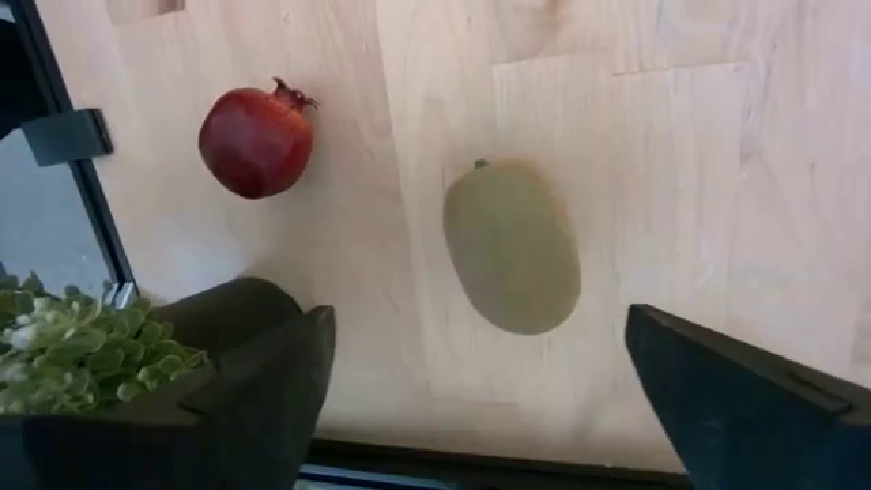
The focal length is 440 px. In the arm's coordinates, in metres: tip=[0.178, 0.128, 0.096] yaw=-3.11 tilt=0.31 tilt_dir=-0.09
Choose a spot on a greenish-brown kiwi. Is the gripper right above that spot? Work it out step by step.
Greenish-brown kiwi: at (513, 245)
Where the gripper would land: (514, 251)
Error right in the image ≈ 0.000 m
Error up in the image ≈ 0.002 m
Image right, in the arm's axes = (cos(yaw), sin(yaw)) = (cos(-3.11), sin(-3.11)) = (-1.000, -0.032)
Image up, in the arm's axes = (-sin(yaw), cos(yaw)) = (0.032, -1.000)
Move = error right × image right + error up × image up = 0.000 × (-1.000, -0.032) + 0.002 × (0.032, -1.000) = (0.000, -0.002) m
Goal = tip + move = (0.178, 0.128) + (0.000, -0.002) = (0.178, 0.126) m
Distance to move = √(0.000² + (-0.002)²) = 0.002 m
Lined up (within 0.02 m)? 0.002 < 0.02, so yes
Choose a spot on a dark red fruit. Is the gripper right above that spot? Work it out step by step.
Dark red fruit: at (256, 140)
Where the gripper would land: (514, 251)
Error right in the image ≈ -0.107 m
Error up in the image ≈ 0.036 m
Image right, in the arm's axes = (cos(yaw), sin(yaw)) = (cos(-3.11), sin(-3.11)) = (-1.000, -0.032)
Image up, in the arm's axes = (-sin(yaw), cos(yaw)) = (0.032, -1.000)
Move = error right × image right + error up × image up = -0.107 × (-1.000, -0.032) + 0.036 × (0.032, -1.000) = (0.108, -0.033) m
Goal = tip + move = (0.178, 0.128) + (0.108, -0.033) = (0.286, 0.095) m
Distance to move = √(0.108² + (-0.033)²) = 0.113 m
Lined up (within 0.02 m)? 0.113 ≥ 0.02, so no
